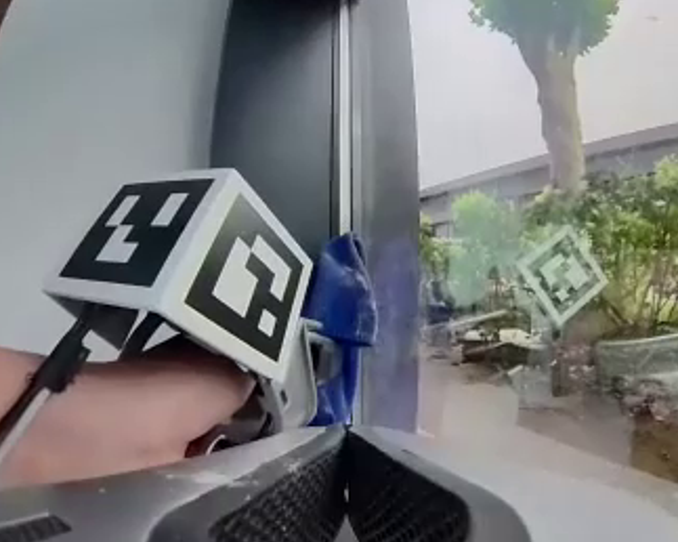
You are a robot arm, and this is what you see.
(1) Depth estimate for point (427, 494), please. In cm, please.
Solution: about 6.7 cm
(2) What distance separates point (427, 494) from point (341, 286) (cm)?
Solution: about 19.1 cm
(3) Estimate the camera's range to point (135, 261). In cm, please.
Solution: about 8.9 cm
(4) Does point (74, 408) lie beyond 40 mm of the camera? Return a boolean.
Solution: true
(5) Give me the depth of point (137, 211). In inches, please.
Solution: about 4.0 in
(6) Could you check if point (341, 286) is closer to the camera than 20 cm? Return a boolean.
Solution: false
